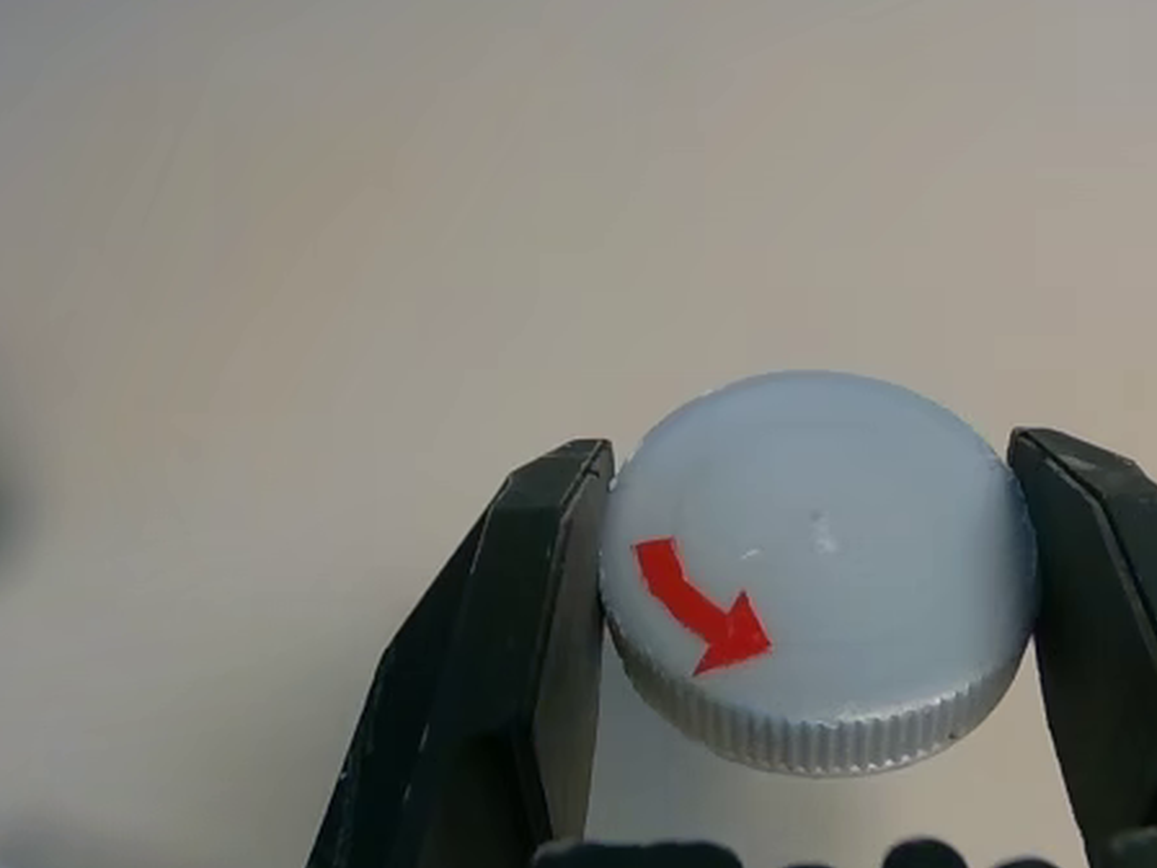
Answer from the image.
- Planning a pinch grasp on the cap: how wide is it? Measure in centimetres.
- About 4.8 cm
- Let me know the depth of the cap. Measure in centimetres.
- About 11.1 cm
